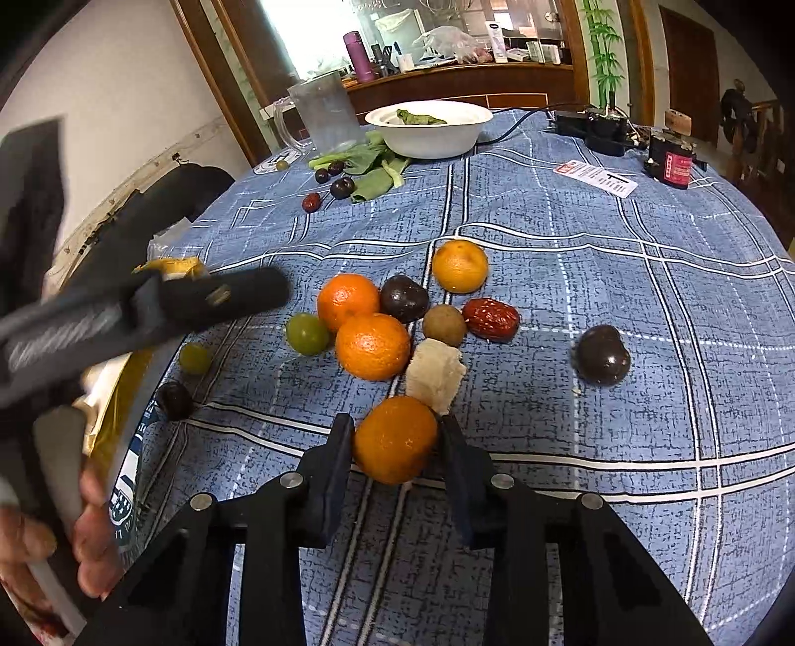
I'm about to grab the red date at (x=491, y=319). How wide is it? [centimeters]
2.0 centimeters
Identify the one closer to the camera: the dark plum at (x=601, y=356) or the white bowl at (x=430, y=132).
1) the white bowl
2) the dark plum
2
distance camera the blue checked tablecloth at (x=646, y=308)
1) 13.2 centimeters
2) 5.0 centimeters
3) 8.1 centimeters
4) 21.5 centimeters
1
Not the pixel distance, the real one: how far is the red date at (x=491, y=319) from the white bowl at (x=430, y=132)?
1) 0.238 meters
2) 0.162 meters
1
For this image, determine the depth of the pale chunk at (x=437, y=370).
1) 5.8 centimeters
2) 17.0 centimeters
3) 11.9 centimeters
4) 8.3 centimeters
3
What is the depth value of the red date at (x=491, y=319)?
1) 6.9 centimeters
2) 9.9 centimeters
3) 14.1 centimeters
3
